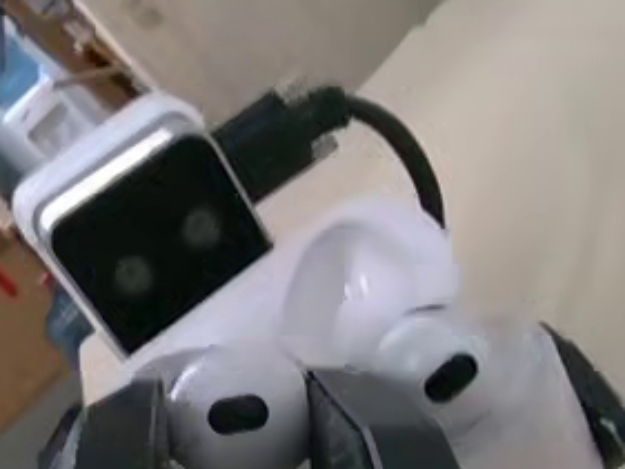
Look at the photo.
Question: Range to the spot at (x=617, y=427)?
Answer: About 12.8cm.

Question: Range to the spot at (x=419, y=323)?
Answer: About 11.6cm.

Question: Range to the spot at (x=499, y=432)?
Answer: About 11.5cm.

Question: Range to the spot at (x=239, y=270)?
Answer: About 20.0cm.

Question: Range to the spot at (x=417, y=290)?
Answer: About 11.9cm.

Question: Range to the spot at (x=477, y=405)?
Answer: About 11.4cm.

